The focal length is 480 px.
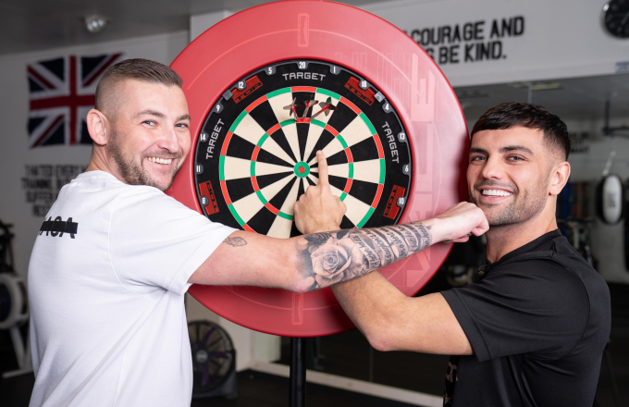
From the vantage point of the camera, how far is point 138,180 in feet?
3.69

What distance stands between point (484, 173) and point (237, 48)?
653 mm

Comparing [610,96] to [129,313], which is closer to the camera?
[129,313]

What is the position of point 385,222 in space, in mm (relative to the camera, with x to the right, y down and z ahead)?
(166, 44, 1119)

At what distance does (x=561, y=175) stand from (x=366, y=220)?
1.73 ft

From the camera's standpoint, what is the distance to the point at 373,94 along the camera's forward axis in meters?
1.13

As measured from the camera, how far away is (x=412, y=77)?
110cm

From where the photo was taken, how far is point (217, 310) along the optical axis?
114 centimetres

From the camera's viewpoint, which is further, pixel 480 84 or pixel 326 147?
pixel 480 84

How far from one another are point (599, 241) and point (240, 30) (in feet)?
13.0

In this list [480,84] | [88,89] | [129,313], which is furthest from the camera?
[88,89]

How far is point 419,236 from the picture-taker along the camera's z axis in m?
1.03

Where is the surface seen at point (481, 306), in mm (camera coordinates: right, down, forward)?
(356, 220, 1019)

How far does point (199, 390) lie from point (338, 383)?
111 centimetres

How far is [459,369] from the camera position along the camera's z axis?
3.62 ft

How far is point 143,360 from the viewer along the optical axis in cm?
102

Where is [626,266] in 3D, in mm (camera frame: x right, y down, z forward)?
(3003, 609, 4598)

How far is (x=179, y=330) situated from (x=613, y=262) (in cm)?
444

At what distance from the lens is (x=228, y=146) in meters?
1.17

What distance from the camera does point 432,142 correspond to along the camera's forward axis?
1113 millimetres

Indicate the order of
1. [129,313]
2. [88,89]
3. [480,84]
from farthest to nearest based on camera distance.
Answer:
[88,89] → [480,84] → [129,313]

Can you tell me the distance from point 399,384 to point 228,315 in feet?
9.70

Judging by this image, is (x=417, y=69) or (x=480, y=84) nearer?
(x=417, y=69)
